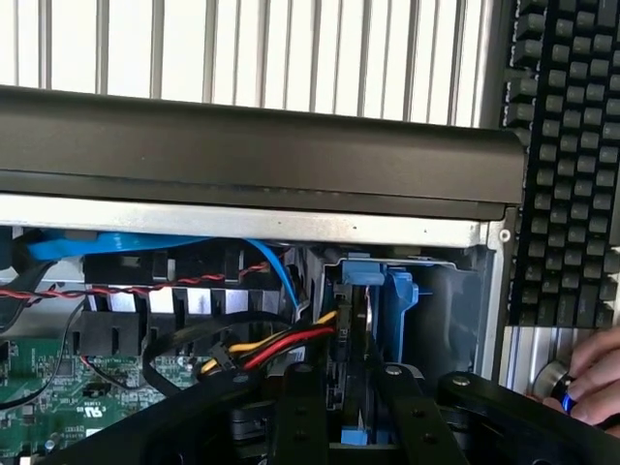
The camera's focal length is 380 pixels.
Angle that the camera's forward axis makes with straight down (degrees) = 8
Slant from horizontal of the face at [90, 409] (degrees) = 1
